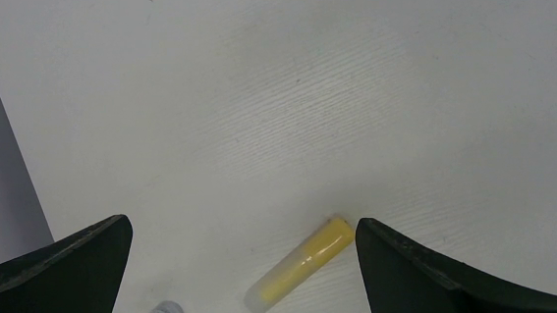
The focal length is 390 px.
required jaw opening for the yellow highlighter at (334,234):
0.024m.
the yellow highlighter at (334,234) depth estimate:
0.321m.
